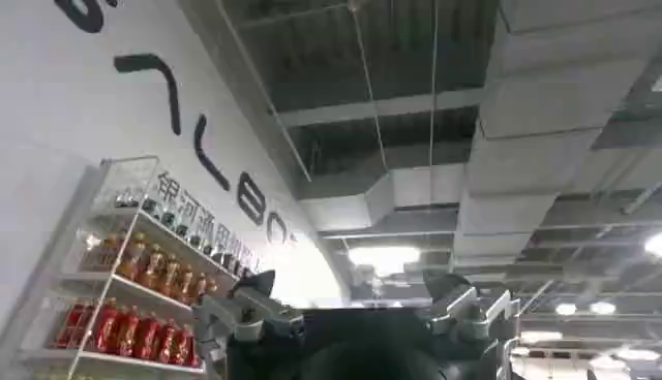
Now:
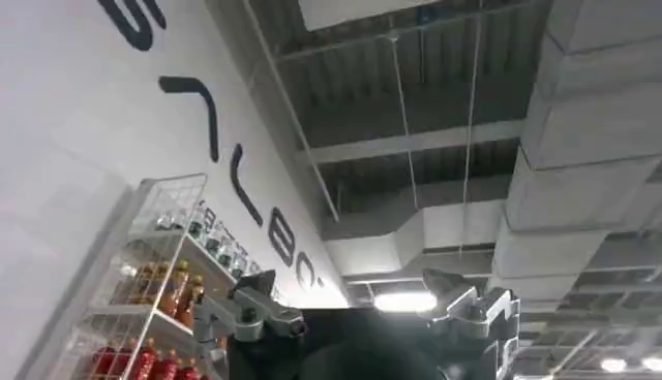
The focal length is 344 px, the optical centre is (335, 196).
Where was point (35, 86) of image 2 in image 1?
out of view
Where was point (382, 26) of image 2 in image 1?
out of view
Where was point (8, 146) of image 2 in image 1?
out of view
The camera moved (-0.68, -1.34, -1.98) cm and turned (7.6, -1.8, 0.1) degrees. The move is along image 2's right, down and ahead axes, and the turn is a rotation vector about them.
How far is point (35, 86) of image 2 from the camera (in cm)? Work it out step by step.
Same point in image 1: out of view, so can't triangulate
Estimated depth ≈ 87.1 cm
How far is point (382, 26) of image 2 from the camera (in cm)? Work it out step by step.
Same point in image 1: out of view, so can't triangulate
Estimated depth ≈ 223.3 cm
